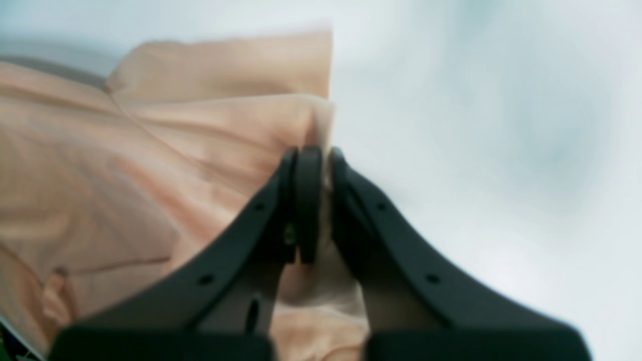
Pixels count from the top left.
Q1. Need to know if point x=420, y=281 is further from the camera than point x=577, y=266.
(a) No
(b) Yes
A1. a

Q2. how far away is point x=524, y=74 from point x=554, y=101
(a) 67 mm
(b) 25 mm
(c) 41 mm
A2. b

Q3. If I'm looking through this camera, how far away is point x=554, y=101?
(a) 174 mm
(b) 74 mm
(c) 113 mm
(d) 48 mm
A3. a

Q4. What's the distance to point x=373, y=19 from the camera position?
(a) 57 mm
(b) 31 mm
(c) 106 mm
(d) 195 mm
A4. d

